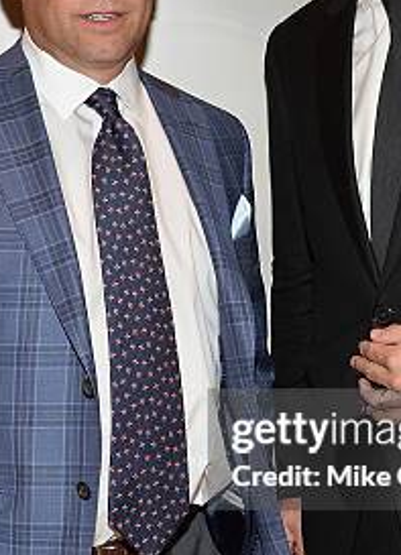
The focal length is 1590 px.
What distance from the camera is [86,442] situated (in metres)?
2.25

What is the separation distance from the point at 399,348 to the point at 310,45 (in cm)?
61

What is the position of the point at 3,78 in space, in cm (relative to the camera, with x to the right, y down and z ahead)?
(-30, -30, 238)

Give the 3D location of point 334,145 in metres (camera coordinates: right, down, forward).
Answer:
(0.21, -0.21, 2.48)

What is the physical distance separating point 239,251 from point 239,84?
684 mm

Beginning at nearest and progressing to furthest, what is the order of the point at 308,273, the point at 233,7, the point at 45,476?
the point at 45,476 < the point at 308,273 < the point at 233,7

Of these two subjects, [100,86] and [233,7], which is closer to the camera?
[100,86]

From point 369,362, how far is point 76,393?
1.46ft

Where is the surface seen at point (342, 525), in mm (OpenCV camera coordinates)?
(221, 384, 2459)

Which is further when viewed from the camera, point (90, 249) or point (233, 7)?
point (233, 7)

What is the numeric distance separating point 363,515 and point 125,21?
0.83 metres

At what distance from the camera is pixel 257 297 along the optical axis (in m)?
2.61

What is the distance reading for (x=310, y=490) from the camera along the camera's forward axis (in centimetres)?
256

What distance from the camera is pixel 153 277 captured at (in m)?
2.35

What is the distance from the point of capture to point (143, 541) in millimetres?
2290

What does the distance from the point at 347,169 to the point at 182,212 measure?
27cm

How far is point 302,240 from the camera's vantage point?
8.66ft

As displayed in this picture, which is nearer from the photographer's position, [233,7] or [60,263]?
[60,263]

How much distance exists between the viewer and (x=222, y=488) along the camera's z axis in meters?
2.46

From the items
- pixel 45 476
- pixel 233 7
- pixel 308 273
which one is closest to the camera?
pixel 45 476

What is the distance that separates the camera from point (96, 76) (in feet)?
7.88

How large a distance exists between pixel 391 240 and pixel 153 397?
16.7 inches

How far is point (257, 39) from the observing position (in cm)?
317
